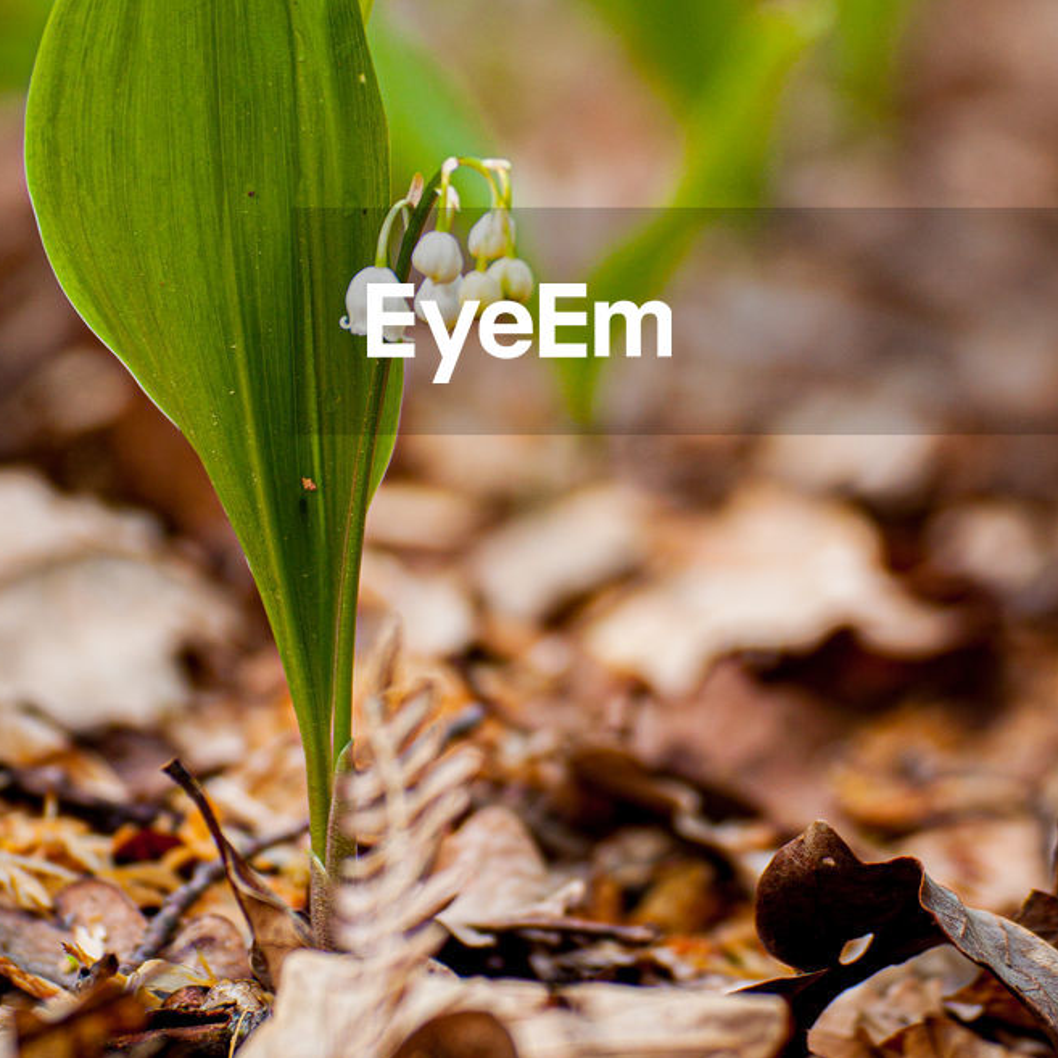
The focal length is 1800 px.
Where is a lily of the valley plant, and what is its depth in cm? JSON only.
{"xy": [272, 50], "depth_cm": 19.5}
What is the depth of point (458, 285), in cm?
20.2
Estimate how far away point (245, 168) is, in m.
0.197
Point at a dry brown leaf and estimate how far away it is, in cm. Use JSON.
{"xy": [546, 1034], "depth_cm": 17.5}
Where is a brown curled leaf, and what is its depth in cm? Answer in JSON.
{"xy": [917, 921], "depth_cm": 20.2}
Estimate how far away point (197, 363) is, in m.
0.203
